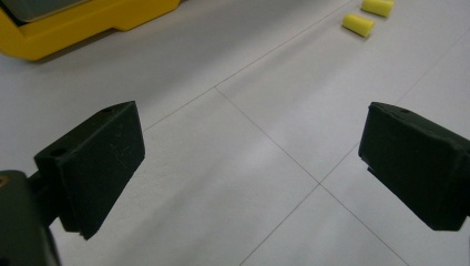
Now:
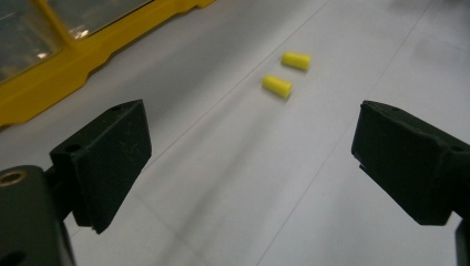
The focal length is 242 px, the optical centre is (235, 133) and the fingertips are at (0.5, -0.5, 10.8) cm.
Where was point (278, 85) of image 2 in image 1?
[360, 23]
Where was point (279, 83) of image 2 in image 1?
[361, 21]
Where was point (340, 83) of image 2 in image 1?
[423, 31]
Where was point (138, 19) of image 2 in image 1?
out of view
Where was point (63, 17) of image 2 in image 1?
out of view
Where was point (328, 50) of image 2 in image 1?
[410, 3]
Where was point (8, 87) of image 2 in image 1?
out of view
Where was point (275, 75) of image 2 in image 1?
[356, 15]
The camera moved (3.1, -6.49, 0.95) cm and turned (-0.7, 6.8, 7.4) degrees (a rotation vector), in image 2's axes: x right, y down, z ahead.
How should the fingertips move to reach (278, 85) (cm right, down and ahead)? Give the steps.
Match in image 1: (360, 23)
Lens distortion: small
Corrected for the turn = (360, 23) rotated by (0.7, -6.8, -7.4) degrees = (312, 12)
Shift in y = 12 - 85 = -73 px
Pixels from centre = 12 - 133 = -121 px
Depth = (focal length * move down - pixels from centre * move ahead) / shift = (242 * (-6.49) - (-121) * 0.95) / (-73) = (-1570.58 - (-114.95)) / (-73) = -1455.63 / (-73) = 19.9 cm
Right of the camera = (x - centre x) * depth / focal length = (278 - 235) * 19.9 / 242 = 3.5 cm
Down from the camera = (y - centre y) * depth / focal length = (85 - 133) * 19.9 / 242 = -3.9 cm
From the fingertips = (right, down, depth) - fingertips = (3.5, -3.9, 19.9) - (0.5, -0.5, 10.8) = (3.0, -3.4, 9.1) cm
If I closed now, would that point be between the fingertips? no
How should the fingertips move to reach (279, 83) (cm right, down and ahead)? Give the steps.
Match in image 1: (361, 21)
Lens distortion: small
Corrected for the turn = (361, 21) rotated by (0.7, -6.8, -7.4) degrees = (313, 10)
Shift in y = 10 - 83 = -73 px
Pixels from centre = 10 - 133 = -123 px
Depth = (focal length * move down - pixels from centre * move ahead) / shift = (242 * (-6.49) - (-123) * 0.95) / (-73) = (-1570.58 - (-116.85)) / (-73) = -1453.73 / (-73) = 19.9 cm
Right of the camera = (x - centre x) * depth / focal length = (279 - 235) * 19.9 / 242 = 3.6 cm
Down from the camera = (y - centre y) * depth / focal length = (83 - 133) * 19.9 / 242 = -4.1 cm
From the fingertips = (right, down, depth) - fingertips = (3.6, -4.1, 19.9) - (0.5, -0.5, 10.8) = (3.1, -3.6, 9.1) cm
If I closed now, would that point be between the fingertips? no
